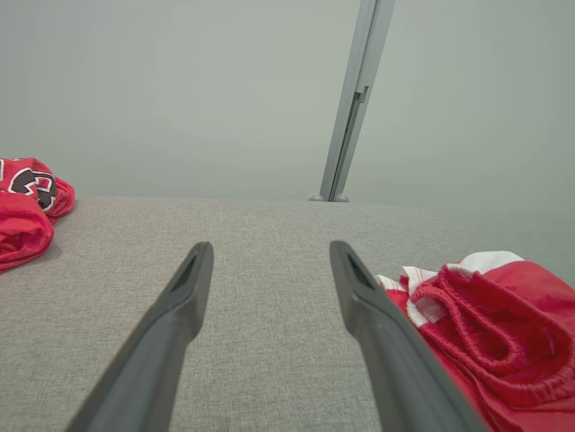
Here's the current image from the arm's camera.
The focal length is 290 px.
> how far away is the garment at (x=524, y=342) from the camera in this shot
A: 0.20 m B: 0.11 m
A
> How far off is the surface at (x=180, y=177) from whoever took this picture?
A: 0.40 m B: 0.66 m
B
> What's the length of the vector from the surface at (x=398, y=112) to the garment at (x=524, y=342)?
A: 0.33 m B: 1.03 m C: 0.59 m
C
> What distance is the surface at (x=398, y=112) from the camera at?
A: 3.07 m B: 1.45 m C: 0.68 m D: 0.32 m
C
> How far away from the viewer does the surface at (x=212, y=384) sit?
A: 0.33 m B: 1.05 m C: 0.18 m D: 0.59 m
C
